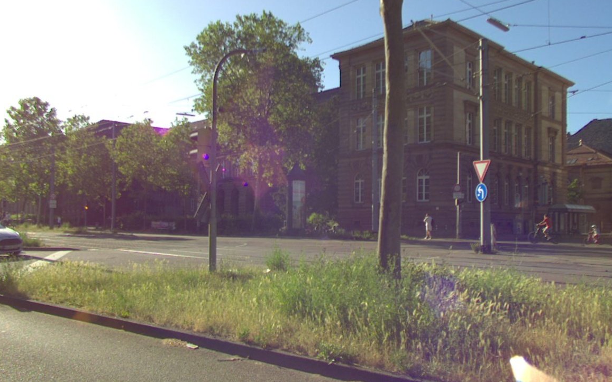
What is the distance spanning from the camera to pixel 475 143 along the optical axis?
45.3m

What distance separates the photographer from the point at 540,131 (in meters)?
54.9

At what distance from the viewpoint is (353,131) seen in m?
48.7

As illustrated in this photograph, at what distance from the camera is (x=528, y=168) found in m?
53.1

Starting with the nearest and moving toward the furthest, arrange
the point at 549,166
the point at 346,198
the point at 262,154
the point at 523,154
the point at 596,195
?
the point at 262,154 < the point at 346,198 < the point at 523,154 < the point at 549,166 < the point at 596,195

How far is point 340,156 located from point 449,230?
12.6 meters

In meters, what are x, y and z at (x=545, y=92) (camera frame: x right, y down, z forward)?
(24.86, -9.89, 56.35)

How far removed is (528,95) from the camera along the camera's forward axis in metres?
54.4

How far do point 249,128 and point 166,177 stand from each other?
46.2 feet

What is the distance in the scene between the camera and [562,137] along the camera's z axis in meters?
59.3

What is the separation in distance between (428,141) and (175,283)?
3708 cm

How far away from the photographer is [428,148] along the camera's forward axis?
1682 inches

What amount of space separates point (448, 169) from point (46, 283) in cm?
3624

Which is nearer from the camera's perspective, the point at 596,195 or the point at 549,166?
the point at 549,166

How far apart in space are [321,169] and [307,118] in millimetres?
11069

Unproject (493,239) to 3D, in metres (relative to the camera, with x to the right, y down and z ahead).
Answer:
(6.53, 1.65, 18.64)

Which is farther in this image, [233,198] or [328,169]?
[233,198]

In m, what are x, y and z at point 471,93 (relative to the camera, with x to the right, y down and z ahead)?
(13.75, -7.93, 44.96)

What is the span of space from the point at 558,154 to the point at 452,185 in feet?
75.7

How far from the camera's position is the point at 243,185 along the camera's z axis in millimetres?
75392

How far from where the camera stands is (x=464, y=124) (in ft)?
144

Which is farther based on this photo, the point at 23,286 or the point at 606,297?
the point at 23,286

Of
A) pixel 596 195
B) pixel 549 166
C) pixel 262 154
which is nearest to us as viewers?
pixel 262 154
